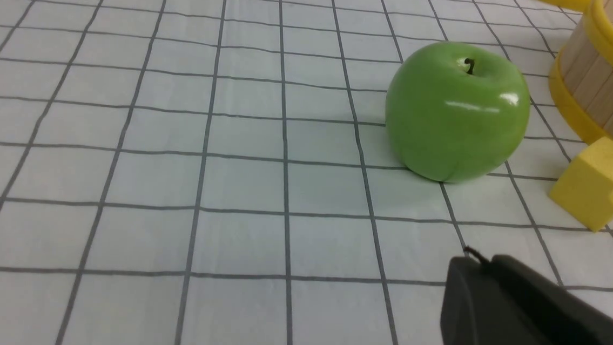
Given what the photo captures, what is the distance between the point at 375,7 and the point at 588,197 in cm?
24.9

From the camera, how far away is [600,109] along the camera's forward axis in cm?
33.8

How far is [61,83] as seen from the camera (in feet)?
1.00

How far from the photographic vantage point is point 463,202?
0.29m

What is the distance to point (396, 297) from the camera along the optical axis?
0.780 ft

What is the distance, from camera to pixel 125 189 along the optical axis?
0.26 meters

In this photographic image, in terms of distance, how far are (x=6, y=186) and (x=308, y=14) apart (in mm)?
270

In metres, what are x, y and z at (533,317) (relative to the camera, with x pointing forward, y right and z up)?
(0.092, 0.042, -0.027)

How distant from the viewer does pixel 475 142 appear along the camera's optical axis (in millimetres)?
258

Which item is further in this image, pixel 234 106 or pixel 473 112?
pixel 234 106

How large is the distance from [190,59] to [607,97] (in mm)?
286

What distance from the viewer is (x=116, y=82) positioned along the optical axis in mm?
315

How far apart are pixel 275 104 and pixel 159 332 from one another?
0.17m

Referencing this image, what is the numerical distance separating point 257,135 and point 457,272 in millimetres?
208

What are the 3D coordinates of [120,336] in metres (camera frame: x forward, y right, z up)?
(0.203, -0.078, -0.069)

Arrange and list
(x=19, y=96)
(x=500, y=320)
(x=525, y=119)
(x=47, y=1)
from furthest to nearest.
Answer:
(x=47, y=1), (x=19, y=96), (x=525, y=119), (x=500, y=320)

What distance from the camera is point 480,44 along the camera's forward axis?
1.395 feet

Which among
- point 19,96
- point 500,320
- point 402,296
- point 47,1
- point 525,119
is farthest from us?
point 47,1

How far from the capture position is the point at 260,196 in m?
0.27

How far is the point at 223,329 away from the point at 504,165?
0.683 feet

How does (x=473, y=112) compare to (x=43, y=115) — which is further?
(x=43, y=115)

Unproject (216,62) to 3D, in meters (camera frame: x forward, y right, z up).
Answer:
(0.349, -0.065, 0.079)
